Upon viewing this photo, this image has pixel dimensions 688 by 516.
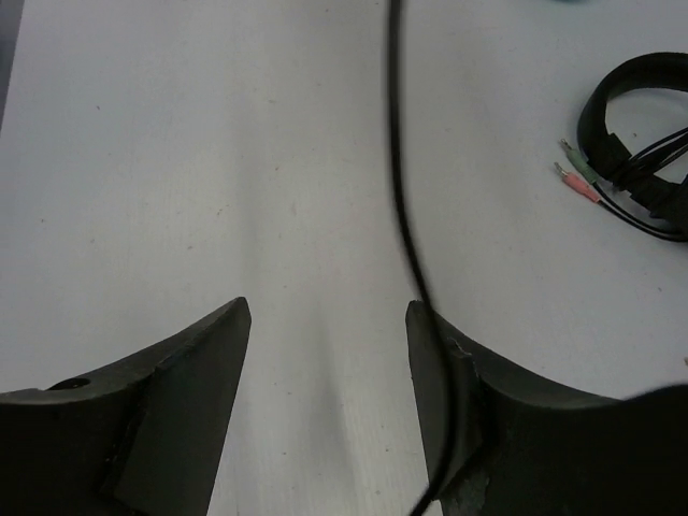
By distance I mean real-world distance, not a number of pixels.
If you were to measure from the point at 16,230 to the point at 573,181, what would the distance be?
42.0 centimetres

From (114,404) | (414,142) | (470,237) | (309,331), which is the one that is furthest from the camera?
(414,142)

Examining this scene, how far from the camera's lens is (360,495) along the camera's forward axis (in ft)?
0.81

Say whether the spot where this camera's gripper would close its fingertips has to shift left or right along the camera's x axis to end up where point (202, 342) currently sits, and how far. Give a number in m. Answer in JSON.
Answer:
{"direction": "left", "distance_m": 0.029}

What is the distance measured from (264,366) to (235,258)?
7.7cm

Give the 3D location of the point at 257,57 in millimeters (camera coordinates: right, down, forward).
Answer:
(-76, -182, 367)

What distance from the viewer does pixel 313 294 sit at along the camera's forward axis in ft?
0.95

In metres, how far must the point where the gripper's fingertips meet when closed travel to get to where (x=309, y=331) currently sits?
0.13

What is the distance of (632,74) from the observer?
14.66 inches

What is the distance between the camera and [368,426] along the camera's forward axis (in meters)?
0.26

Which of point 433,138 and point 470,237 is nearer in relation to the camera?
point 470,237

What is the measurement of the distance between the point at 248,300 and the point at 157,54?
0.24 meters

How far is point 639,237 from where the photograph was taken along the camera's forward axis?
13.41 inches

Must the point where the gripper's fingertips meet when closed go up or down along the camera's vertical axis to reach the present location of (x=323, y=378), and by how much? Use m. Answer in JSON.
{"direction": "down", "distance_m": 0.057}

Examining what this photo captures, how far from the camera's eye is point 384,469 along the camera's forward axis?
0.829ft

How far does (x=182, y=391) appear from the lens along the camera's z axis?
9.1 centimetres

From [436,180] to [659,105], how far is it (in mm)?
250

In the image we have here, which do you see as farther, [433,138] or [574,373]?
[433,138]

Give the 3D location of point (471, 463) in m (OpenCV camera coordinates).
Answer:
(0.024, 0.038, 0.079)

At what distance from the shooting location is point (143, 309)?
0.893 feet

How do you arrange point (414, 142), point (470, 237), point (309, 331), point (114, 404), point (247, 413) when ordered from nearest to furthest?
point (114, 404) → point (247, 413) → point (309, 331) → point (470, 237) → point (414, 142)

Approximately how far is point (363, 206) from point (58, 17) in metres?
0.31

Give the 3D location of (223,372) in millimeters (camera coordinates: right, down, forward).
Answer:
(-35, 31, 122)

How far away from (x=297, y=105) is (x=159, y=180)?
127mm

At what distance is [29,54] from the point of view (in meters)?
0.34

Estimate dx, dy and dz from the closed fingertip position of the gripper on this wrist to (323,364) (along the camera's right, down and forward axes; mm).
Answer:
(-7, 48, 123)

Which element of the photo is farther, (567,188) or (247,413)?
(567,188)
